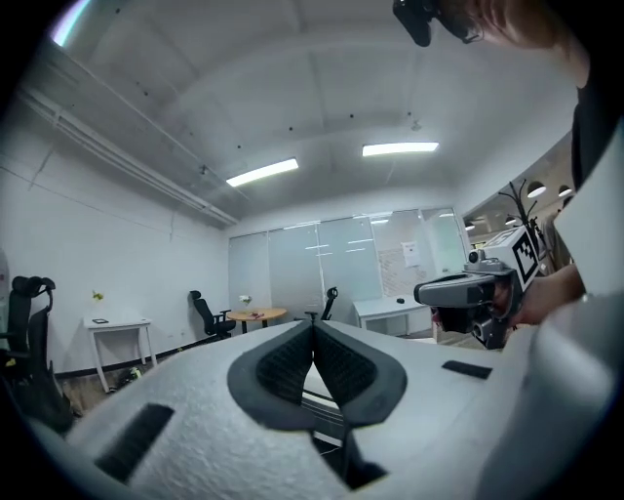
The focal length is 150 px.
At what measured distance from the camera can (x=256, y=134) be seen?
2.174m

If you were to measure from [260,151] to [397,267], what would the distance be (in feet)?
11.461

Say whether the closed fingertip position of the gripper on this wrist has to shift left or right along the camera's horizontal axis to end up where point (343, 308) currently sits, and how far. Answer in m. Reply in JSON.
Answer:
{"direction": "right", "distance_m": 0.591}

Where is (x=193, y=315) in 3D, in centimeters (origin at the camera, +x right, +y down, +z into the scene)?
(-232.5, 133.4, 229.6)

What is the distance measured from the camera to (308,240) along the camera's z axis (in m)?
2.987

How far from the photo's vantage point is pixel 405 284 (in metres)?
2.425

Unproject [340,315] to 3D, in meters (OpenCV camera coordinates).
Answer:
(0.546, 1.247, 2.549)

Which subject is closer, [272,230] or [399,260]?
[399,260]

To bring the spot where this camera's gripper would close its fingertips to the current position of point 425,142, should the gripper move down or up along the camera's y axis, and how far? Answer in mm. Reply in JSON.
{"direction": "up", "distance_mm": 1591}

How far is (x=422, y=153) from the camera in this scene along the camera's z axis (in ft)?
8.200

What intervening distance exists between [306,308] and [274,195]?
265.9cm

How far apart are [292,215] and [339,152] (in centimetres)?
169.3

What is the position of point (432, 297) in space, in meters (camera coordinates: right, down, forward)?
(0.154, 0.062, 0.151)

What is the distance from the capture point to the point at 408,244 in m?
2.558

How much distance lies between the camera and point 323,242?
9.562 ft

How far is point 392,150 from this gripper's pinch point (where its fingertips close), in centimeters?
246.7

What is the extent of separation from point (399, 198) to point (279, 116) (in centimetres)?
279.6

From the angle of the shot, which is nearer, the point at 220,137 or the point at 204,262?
the point at 220,137

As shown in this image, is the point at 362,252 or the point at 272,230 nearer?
the point at 362,252

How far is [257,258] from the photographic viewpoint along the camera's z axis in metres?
3.142

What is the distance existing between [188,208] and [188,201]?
0.509 m

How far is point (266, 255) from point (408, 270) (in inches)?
113.35

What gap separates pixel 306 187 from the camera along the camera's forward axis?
3276 millimetres

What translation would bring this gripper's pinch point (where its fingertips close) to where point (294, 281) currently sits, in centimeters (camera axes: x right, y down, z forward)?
(-33.0, 60.5, 274.6)

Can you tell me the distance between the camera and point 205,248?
288.1cm
